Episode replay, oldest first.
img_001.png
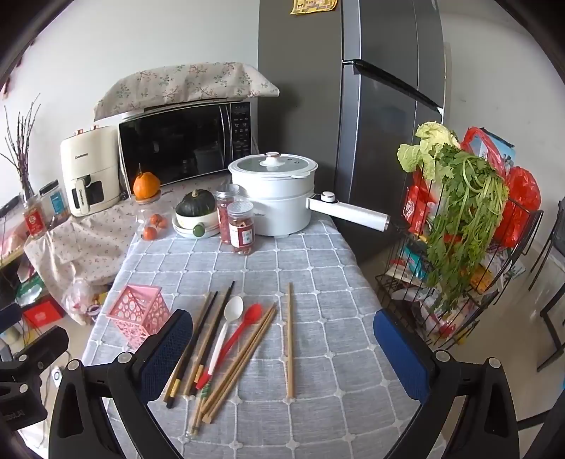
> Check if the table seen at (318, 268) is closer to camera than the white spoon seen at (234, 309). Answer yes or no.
No.
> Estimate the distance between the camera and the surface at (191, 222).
Maybe 51.3 cm.
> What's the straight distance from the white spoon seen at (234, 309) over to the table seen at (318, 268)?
They're about 20.1 cm apart.
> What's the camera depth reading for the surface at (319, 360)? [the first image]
That's 29.9 cm.
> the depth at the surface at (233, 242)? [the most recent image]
49.6 cm.
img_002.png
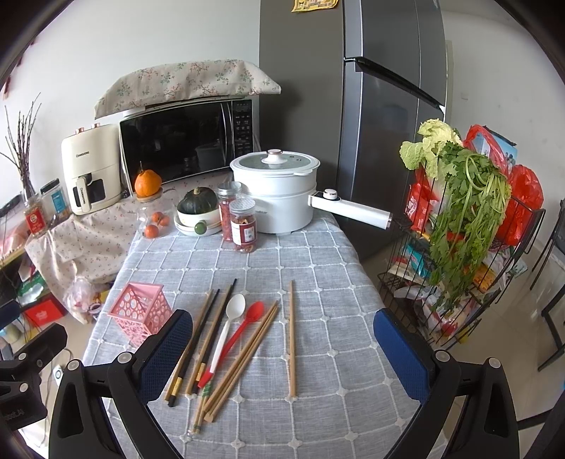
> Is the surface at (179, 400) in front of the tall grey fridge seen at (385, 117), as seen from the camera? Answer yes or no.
Yes.
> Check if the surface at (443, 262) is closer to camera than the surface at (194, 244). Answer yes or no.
Yes.
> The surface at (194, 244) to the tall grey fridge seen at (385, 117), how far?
Roughly 70.0 cm in a straight line.
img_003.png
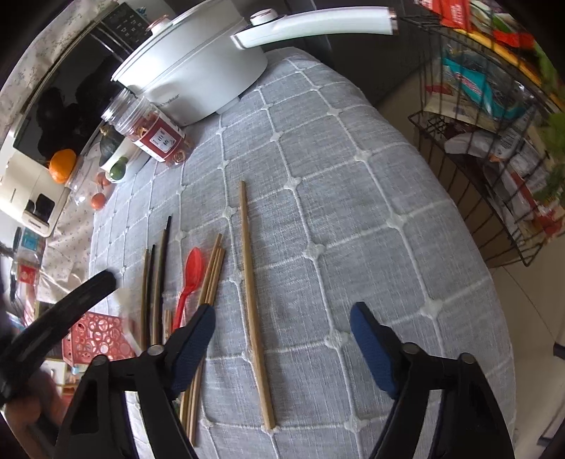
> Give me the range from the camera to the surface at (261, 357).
Depth: 15.7 cm.
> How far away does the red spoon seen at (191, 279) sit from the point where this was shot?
Roughly 20.7 cm.
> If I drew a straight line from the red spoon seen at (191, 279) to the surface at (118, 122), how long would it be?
Close to 24.1 cm.
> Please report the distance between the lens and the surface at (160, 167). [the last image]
30.3 cm or so.
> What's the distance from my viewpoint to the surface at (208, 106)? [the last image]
Approximately 26.0 cm.
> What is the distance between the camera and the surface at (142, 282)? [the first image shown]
Roughly 41.6 cm from the viewpoint.
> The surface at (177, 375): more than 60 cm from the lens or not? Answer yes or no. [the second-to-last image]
No.
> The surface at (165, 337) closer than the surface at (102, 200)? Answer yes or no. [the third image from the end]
Yes.
